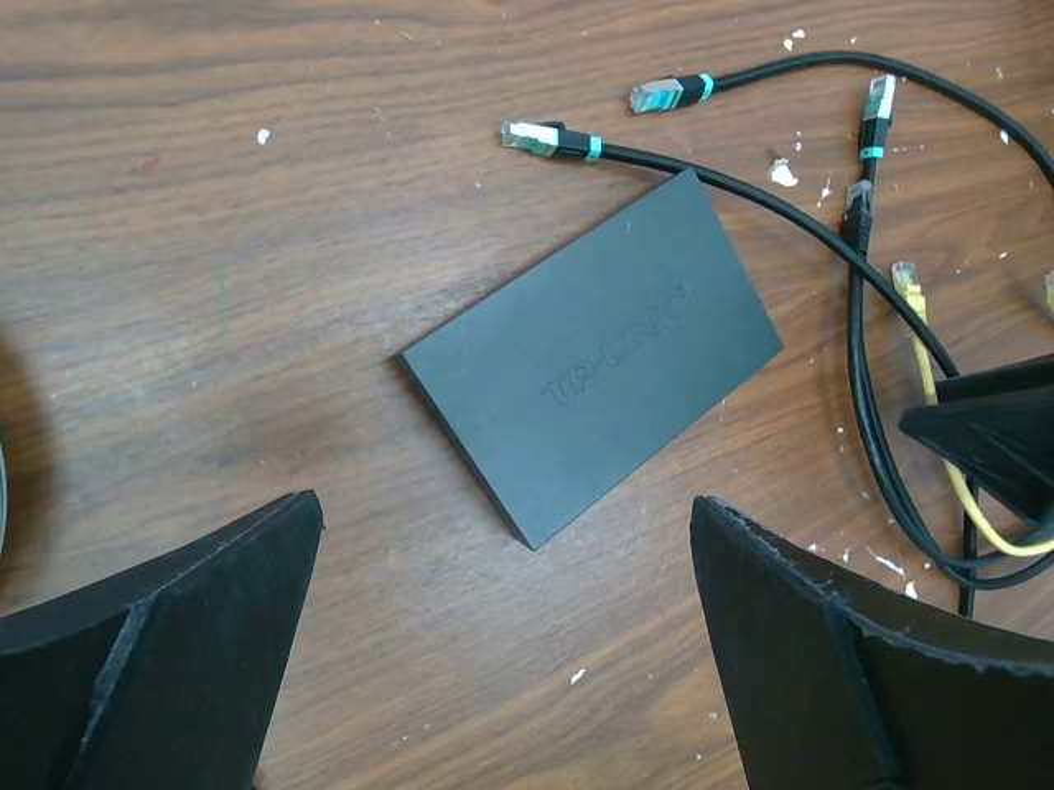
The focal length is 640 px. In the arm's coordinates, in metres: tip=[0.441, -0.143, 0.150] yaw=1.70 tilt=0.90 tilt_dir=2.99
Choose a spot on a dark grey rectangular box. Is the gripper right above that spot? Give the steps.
Dark grey rectangular box: at (562, 379)
Where the gripper would land: (407, 460)
Gap right in the image ≈ 0.060 m
Gap up in the image ≈ 0.035 m
Image right, in the arm's axes = (cos(yaw), sin(yaw)) = (cos(1.70), sin(1.70)) = (-0.129, 0.992)
Image up, in the arm's axes = (-sin(yaw), cos(yaw)) = (-0.992, -0.129)
Move = gap right × image right + gap up × image up = 0.060 × (-0.129, 0.992) + 0.035 × (-0.992, -0.129) = (-0.042, 0.055) m
Goal = tip + move = (0.441, -0.143) + (-0.042, 0.055) = (0.399, -0.088) m
Distance to move = √((-0.042)² + 0.055²) = 0.069 m
Lined up (within 0.02 m)? 0.069 ≥ 0.02, so no
